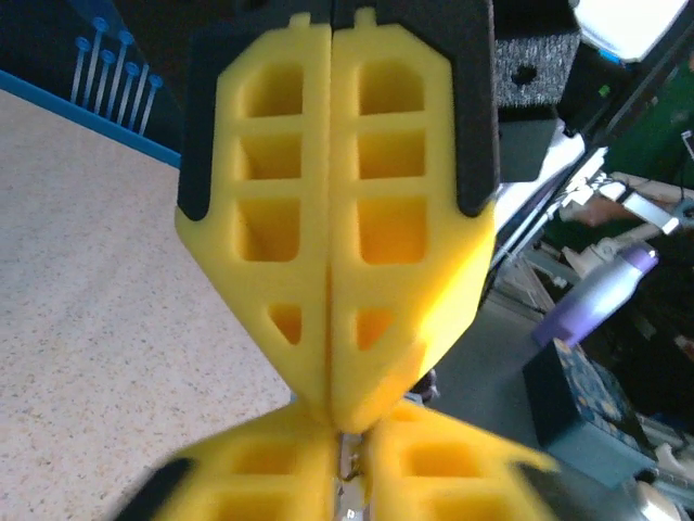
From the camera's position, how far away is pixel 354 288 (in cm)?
6.0

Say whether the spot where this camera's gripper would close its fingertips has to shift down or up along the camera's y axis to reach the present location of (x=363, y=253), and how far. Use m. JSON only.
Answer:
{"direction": "up", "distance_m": 0.035}

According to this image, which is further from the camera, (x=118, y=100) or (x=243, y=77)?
(x=118, y=100)

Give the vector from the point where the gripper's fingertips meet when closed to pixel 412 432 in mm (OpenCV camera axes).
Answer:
(10, -5, -21)

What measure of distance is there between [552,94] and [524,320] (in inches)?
32.63

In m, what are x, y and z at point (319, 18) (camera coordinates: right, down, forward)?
(-0.005, -0.041, 0.071)

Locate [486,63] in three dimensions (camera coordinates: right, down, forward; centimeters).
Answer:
(2.1, -3.0, 6.4)

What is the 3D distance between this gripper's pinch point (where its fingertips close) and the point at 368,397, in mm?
36

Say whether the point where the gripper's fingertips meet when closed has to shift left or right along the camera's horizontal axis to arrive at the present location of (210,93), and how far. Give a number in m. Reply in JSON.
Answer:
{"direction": "left", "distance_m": 0.024}

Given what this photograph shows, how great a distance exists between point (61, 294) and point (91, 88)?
1.401 ft

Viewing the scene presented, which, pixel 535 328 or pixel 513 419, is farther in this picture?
pixel 535 328

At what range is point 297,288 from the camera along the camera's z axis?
0.203 feet

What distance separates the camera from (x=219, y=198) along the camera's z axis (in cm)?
6.6

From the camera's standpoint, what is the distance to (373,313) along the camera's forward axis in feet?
0.197

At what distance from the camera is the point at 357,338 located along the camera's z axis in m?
0.060

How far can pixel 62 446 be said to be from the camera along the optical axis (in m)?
0.301

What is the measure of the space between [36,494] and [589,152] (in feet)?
1.656

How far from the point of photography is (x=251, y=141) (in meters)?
0.068

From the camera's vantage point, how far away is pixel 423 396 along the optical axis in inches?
20.66

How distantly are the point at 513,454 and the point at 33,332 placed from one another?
410mm

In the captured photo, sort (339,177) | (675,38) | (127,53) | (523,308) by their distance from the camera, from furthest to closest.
1. (523,308)
2. (127,53)
3. (675,38)
4. (339,177)

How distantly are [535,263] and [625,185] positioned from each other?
1.731ft

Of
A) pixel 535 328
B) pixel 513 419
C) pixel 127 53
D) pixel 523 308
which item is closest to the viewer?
pixel 513 419

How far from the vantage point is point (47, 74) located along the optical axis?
2.137ft

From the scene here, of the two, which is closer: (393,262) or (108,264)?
(393,262)

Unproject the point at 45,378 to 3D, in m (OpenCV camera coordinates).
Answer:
(-0.239, 0.094, 0.330)
